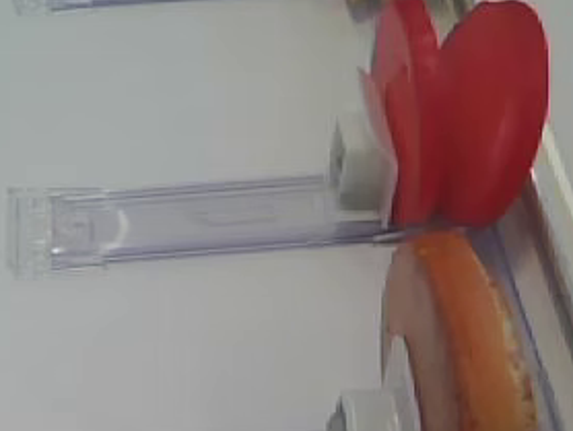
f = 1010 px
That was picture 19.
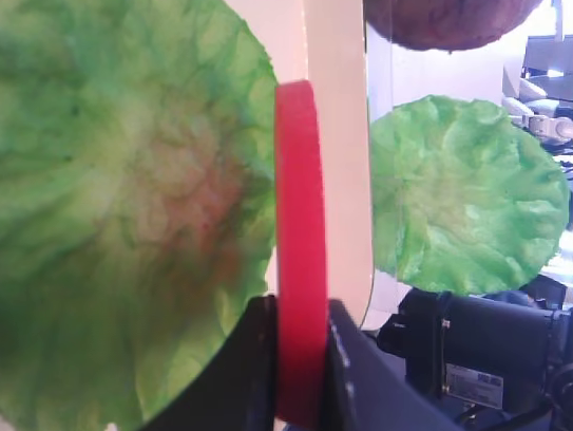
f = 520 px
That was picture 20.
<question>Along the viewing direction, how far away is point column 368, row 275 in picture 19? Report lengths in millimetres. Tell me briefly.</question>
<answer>Roughly 383 millimetres from the viewpoint.</answer>
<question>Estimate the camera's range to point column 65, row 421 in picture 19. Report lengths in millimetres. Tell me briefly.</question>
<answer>338 millimetres, roughly.</answer>
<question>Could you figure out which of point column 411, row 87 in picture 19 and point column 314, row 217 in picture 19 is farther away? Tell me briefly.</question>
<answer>Point column 314, row 217 in picture 19, by depth.</answer>
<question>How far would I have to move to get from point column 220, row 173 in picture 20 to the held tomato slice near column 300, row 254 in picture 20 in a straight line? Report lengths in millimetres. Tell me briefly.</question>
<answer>Roughly 66 millimetres.</answer>
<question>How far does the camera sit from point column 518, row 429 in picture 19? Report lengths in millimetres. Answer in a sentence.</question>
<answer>It's roughly 246 millimetres from the lens.</answer>
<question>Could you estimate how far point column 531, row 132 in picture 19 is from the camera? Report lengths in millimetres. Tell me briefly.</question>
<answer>Roughly 335 millimetres from the viewpoint.</answer>
